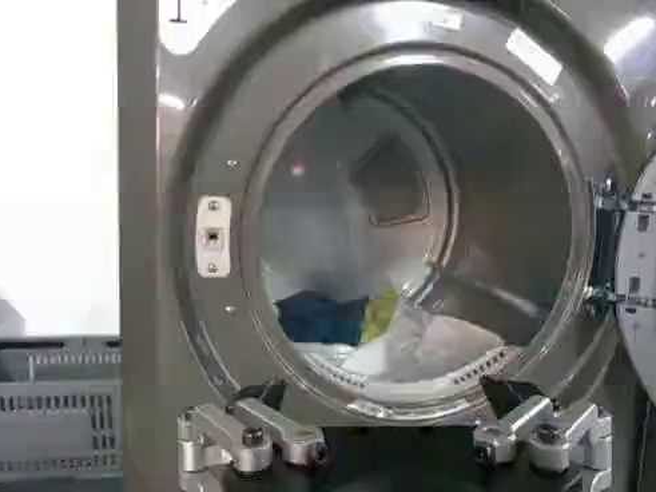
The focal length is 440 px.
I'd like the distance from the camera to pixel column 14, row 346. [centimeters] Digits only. 16
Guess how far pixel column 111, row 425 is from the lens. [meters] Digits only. 0.14
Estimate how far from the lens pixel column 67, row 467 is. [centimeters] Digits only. 14
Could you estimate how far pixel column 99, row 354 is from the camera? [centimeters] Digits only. 16
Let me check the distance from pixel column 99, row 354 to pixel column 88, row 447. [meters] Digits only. 0.03
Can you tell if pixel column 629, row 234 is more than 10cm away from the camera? no
